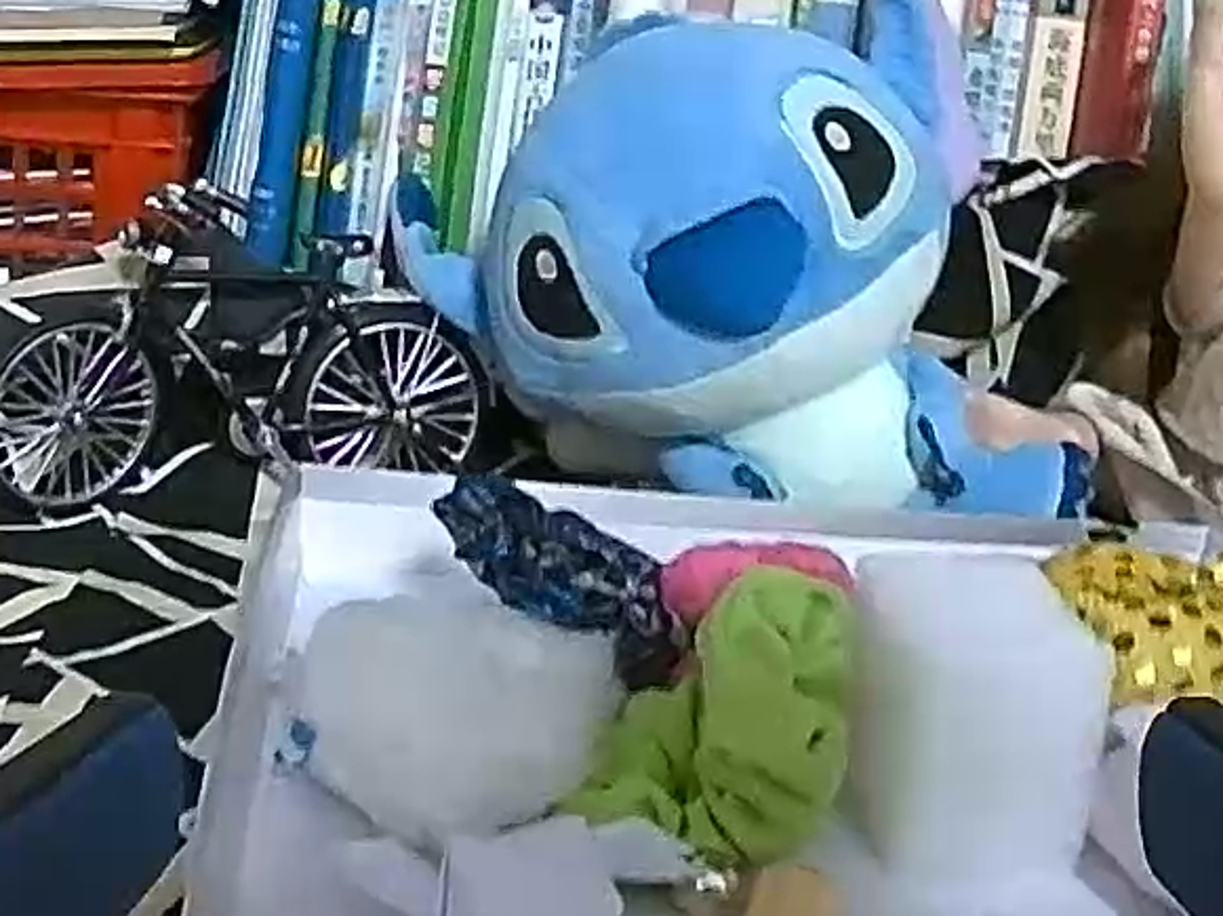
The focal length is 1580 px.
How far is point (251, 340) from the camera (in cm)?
51.6
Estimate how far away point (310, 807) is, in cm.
34.1
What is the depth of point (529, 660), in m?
0.358
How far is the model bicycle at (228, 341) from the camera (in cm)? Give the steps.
Real size ≈ 9.0 cm
Endpoints: (212, 189), (240, 453)
Size in the image = √((240 − 212)² + (453 − 189)²) = 265 px
Distance from the camera = focal length × real size ÷ size in the image = 1580 × 9.0 ÷ 265 = 53.7 cm
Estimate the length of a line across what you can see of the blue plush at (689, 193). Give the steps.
Real size ≈ 15.8 cm
Endpoints: (635, 20), (786, 500)
Size in the image = √((786 − 635)² + (500 − 20)²) = 503 px
